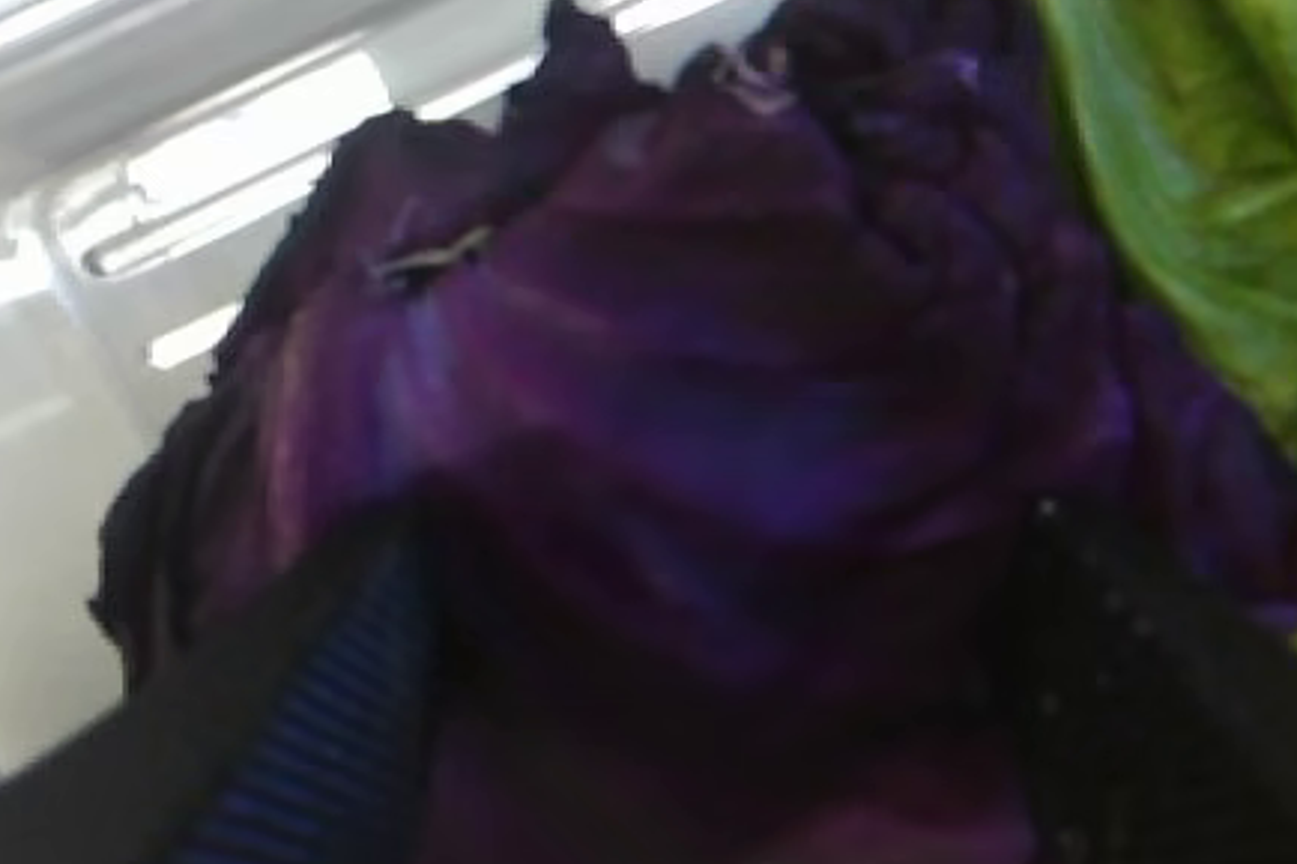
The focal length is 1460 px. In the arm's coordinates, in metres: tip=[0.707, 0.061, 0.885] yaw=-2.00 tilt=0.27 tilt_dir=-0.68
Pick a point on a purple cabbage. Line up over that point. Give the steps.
Purple cabbage: at (730, 351)
Going straight down, the gripper lands at: (729, 603)
Gap right in the image ~ -0.001 m
Gap up in the image ~ 0.023 m
Image right, in the arm's axes = (cos(yaw), sin(yaw)) = (cos(-2.00), sin(-2.00)) = (-0.416, -0.909)
Image up, in the arm's axes = (-sin(yaw), cos(yaw)) = (0.909, -0.416)
Move = gap right * image right + gap up * image up = -0.001 * (-0.416, -0.909) + 0.023 * (0.909, -0.416) = (0.021, -0.009) m
Goal = tip + move = (0.707, 0.061) + (0.021, -0.009) = (0.728, 0.052) m
Length of the move = sqrt(0.021**2 + (-0.009)**2) = 0.023 m
Already lined up (within 0.02 m)? 0.023 >= 0.02, so no
